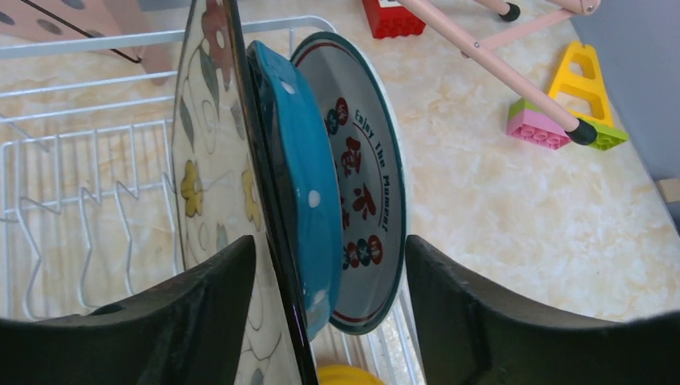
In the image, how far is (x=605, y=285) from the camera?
0.372 metres

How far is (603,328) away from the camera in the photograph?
0.137ft

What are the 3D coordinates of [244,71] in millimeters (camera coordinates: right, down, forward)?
(-37, -48, 134)

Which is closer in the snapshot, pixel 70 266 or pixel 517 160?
pixel 70 266

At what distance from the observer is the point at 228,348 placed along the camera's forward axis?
10.8cm

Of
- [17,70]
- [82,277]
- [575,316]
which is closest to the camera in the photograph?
[575,316]

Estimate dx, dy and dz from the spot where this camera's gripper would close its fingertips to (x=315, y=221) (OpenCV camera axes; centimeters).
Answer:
(-0.7, -0.8, 1.1)

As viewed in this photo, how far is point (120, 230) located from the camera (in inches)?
12.44

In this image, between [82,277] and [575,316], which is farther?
[82,277]

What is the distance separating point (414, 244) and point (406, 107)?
0.949 feet

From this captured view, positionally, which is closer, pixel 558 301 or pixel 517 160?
pixel 558 301

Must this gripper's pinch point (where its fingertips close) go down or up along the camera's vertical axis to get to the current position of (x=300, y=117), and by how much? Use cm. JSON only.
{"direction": "up", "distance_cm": 5.7}

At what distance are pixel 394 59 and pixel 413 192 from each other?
0.163 m

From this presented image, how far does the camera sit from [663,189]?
0.438 m

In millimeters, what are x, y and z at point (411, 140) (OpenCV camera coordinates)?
(79, -60, 384)

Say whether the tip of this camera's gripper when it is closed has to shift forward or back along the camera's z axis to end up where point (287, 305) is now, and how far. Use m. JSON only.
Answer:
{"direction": "back", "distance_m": 0.028}

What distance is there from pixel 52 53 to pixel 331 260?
23.3 centimetres

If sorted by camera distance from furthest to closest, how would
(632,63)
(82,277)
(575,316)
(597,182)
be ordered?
(632,63) → (597,182) → (82,277) → (575,316)

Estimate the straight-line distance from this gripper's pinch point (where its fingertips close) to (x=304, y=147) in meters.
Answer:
0.045

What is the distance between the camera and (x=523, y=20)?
0.457 metres

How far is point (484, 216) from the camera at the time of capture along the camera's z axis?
1.223 feet

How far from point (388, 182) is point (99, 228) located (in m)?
0.284

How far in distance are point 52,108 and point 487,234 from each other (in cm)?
45.8

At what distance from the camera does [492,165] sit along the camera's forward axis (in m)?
0.391

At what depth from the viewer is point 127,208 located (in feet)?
1.056

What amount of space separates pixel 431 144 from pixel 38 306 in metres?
0.399

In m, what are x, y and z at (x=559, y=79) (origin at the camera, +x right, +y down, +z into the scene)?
(0.267, -0.141, 0.419)
